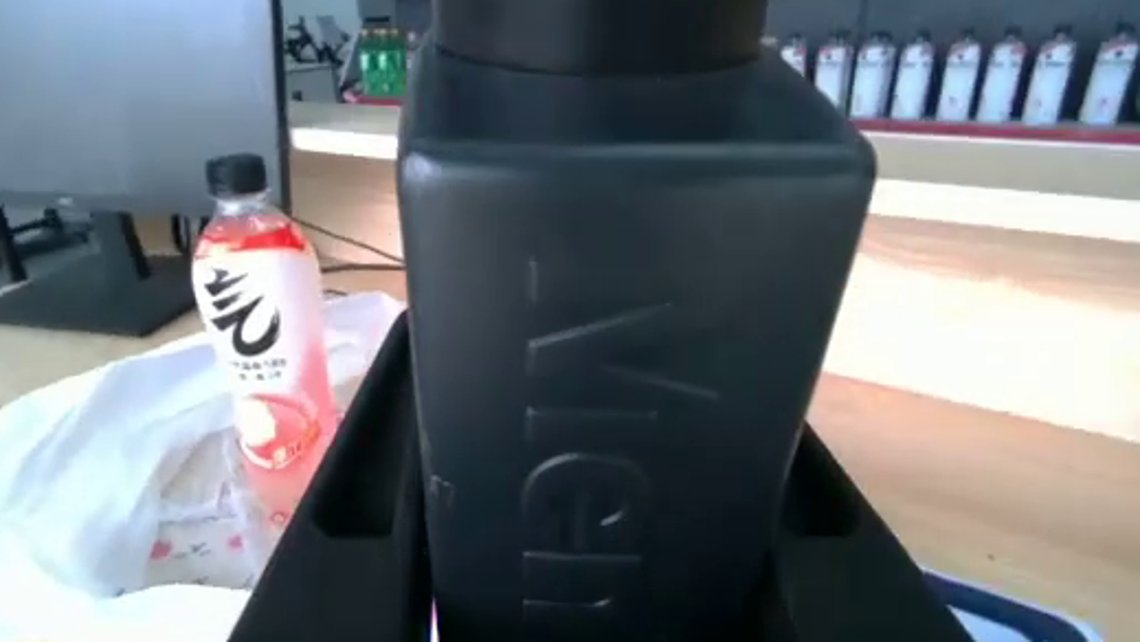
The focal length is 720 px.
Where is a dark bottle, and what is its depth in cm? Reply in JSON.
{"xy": [635, 172], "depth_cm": 5.2}
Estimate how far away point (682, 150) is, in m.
0.053
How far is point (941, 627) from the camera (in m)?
0.070
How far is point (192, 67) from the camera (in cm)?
67.0
